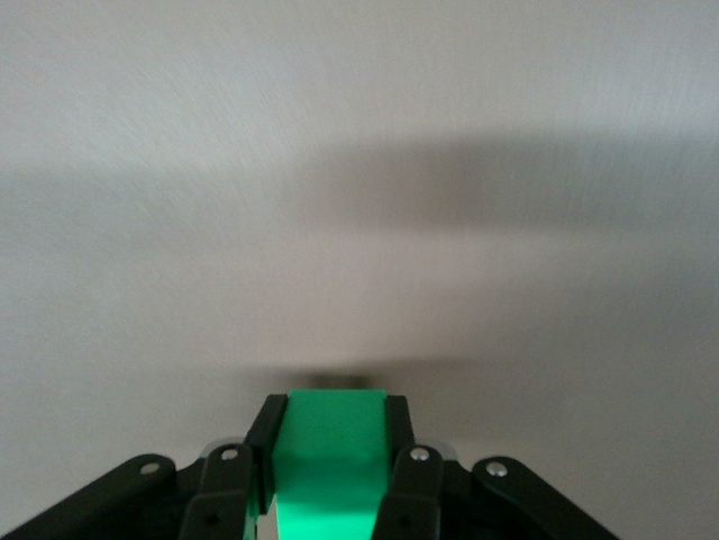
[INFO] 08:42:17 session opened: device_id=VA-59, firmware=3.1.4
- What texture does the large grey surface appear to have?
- A fine, brushed metallic texture
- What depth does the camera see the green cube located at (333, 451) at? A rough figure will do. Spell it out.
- one hundred twenty-eight millimetres
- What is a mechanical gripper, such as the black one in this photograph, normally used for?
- It is normally used for grasping and holding objects.
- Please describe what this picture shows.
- A black gripper holds a bright green block in front of a plain, greyish, brushed-looking surface with soft, blurred shadows or reflections.
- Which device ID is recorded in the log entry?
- VA-59
